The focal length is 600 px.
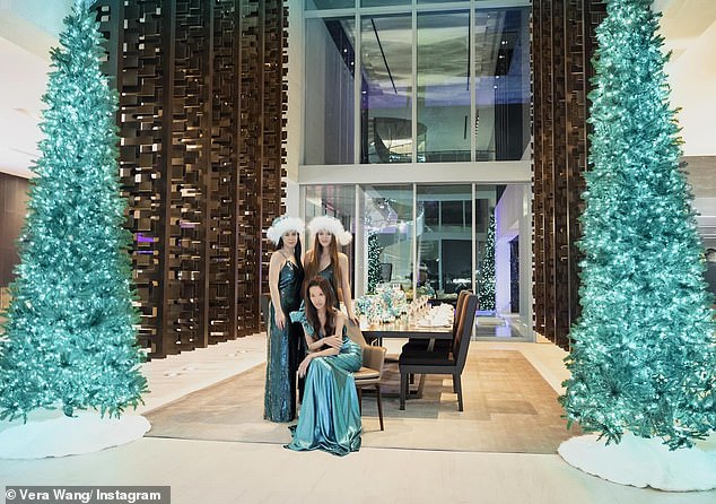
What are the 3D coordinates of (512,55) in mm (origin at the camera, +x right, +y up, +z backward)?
(2813, 3575, -10859)

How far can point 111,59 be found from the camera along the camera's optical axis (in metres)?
7.03

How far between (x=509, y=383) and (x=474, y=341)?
4195 millimetres

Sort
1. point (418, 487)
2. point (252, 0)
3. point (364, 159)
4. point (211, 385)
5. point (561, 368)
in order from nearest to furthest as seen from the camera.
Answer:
point (418, 487)
point (211, 385)
point (561, 368)
point (252, 0)
point (364, 159)

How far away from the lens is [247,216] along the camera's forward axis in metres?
9.16

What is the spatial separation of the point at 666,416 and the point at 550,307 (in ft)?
16.9

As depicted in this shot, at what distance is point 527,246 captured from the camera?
1043cm

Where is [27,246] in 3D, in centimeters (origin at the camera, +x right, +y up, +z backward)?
(-206, 3, -371)

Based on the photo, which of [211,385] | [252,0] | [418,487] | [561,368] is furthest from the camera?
[252,0]

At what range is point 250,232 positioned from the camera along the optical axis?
9211 mm

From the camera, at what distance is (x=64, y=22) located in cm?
389

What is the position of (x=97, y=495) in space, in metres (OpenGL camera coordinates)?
(-1.24, -1.16, -2.84)

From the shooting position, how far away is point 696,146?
10.8m

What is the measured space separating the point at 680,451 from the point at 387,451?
5.19ft

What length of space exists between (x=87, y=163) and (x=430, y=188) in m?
7.58

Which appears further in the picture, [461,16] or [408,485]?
[461,16]

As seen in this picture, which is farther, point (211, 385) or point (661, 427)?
point (211, 385)

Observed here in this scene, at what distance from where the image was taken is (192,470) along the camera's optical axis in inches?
125

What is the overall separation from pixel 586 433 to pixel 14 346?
3.52 metres

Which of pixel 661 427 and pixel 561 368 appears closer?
pixel 661 427

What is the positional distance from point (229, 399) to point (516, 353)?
16.0ft

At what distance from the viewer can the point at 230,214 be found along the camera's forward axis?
851 centimetres

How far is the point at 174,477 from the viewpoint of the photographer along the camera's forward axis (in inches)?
121
